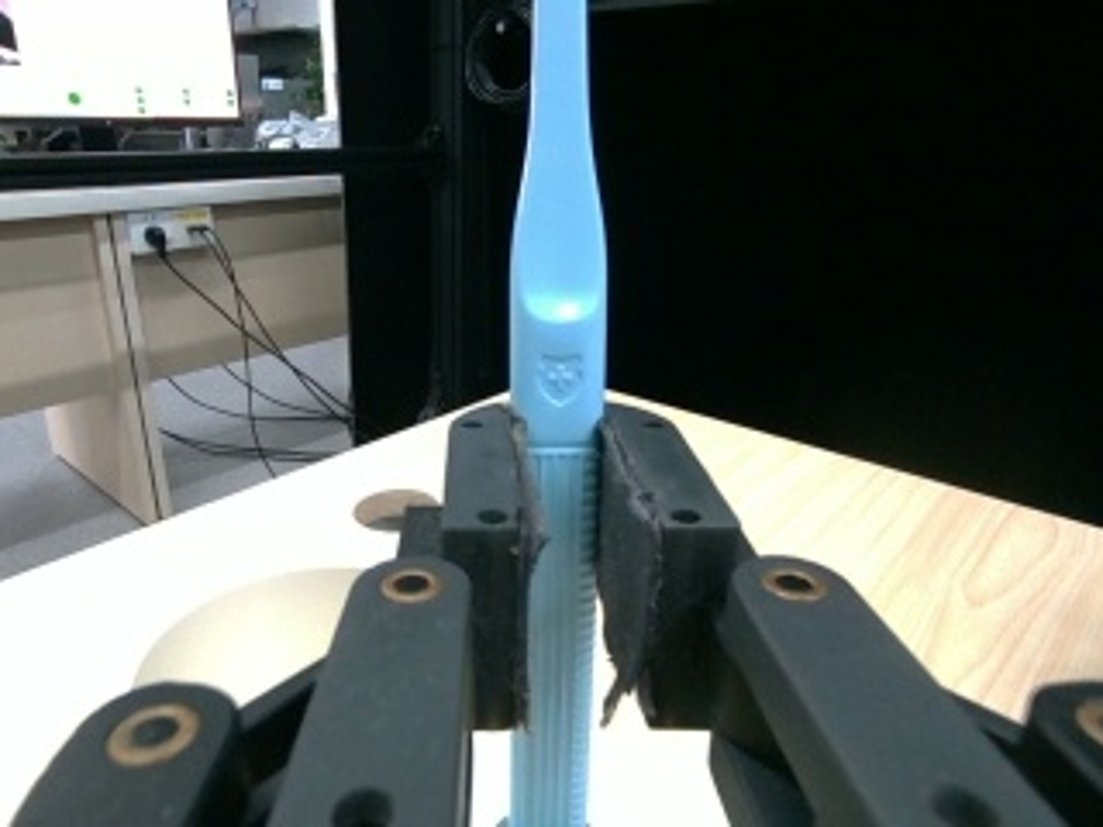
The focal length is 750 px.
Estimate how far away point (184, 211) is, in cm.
147.6
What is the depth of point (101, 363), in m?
1.47
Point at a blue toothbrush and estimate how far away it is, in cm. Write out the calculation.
Pixel: (560, 253)
Edges: (518, 413), (601, 413)
Span in the image = 601 - 518 = 83 px
Real span ~ 1.1 cm
Distance = focal length * real span / span in the image = 750 * 1.1 / 83 = 9.9 cm
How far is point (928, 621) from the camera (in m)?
0.33
